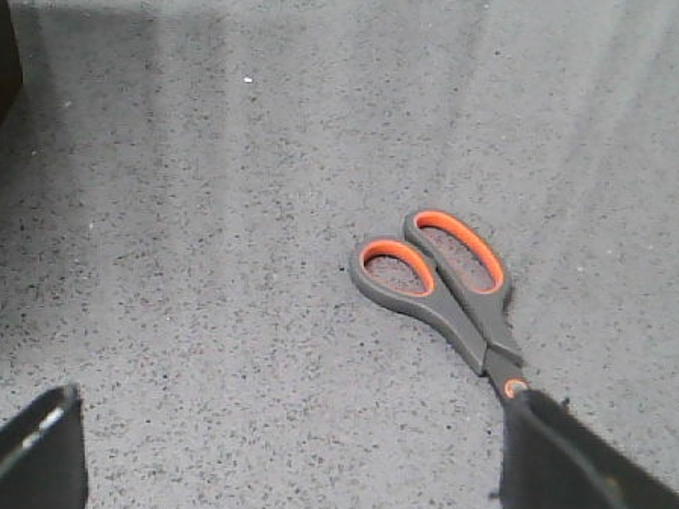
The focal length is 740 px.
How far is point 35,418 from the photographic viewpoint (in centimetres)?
9.8

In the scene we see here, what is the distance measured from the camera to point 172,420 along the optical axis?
31.6 cm

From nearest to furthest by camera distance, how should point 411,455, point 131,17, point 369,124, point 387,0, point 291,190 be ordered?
point 411,455 < point 291,190 < point 369,124 < point 131,17 < point 387,0

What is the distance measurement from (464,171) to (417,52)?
13.5cm

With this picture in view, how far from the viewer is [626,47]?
577 mm

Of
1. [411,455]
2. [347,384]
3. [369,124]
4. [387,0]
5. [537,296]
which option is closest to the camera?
[411,455]

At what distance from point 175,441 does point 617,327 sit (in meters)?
0.22

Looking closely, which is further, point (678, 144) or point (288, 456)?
point (678, 144)

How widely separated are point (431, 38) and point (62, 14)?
0.27 m

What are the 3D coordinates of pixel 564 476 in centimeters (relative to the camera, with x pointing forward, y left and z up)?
(9.5, -2.8, -2.8)

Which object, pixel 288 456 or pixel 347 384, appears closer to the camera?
pixel 288 456

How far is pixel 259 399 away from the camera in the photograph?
1.077 feet

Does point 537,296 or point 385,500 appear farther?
point 537,296

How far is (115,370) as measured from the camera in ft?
1.08

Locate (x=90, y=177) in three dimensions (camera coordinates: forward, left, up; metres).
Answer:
(0.414, 0.141, 0.043)

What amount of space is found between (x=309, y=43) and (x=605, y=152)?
0.22 m

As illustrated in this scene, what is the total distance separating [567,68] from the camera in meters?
0.55

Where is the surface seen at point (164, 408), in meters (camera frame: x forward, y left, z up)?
(0.320, 0.076, -0.066)

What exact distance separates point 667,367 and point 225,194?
24.3 centimetres

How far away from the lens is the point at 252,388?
33.2cm

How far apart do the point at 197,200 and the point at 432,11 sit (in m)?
0.28

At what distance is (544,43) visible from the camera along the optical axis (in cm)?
57.0

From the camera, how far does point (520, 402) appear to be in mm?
112
